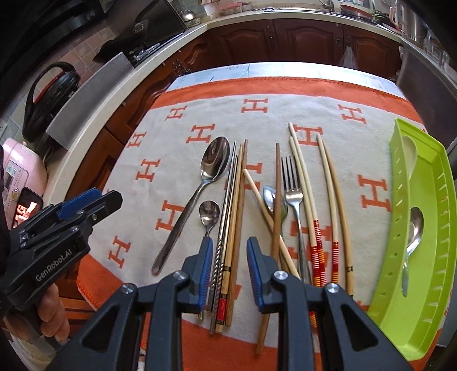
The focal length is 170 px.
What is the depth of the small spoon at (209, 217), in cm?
20.4
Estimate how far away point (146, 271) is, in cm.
20.2
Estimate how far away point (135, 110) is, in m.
0.437
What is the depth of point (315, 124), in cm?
22.6
